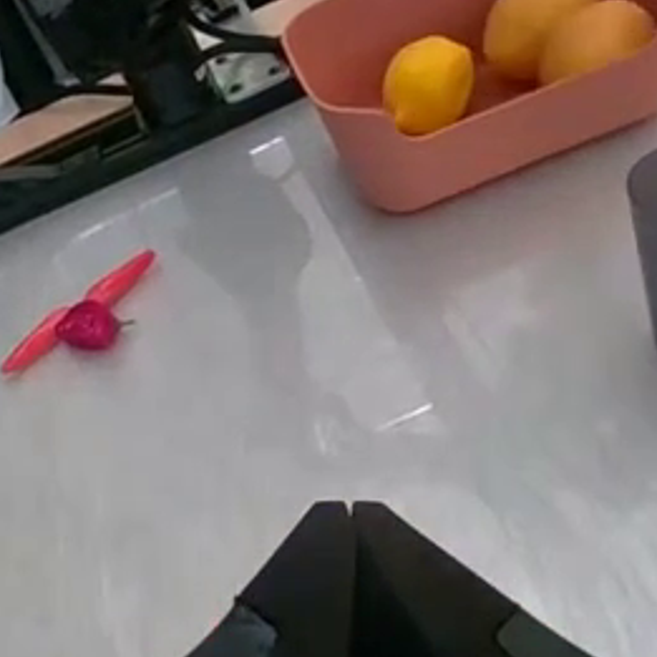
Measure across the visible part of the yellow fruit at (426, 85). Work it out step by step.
Real size: about 5.0 cm
Opposite edges: (383, 85), (471, 85)
Size in pixels = 471 - 383 = 88 px
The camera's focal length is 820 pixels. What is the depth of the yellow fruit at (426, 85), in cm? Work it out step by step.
Distance = focal length * real size / size in pixels = 820 * 5.0 / 88 = 46.6 cm
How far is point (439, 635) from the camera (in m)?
0.069
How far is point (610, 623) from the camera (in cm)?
28.3
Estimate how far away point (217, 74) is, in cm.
60.1
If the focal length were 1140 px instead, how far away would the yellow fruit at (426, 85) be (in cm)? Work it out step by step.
Distance = focal length * real size / size in pixels = 1140 * 5.0 / 88 = 64.8 cm
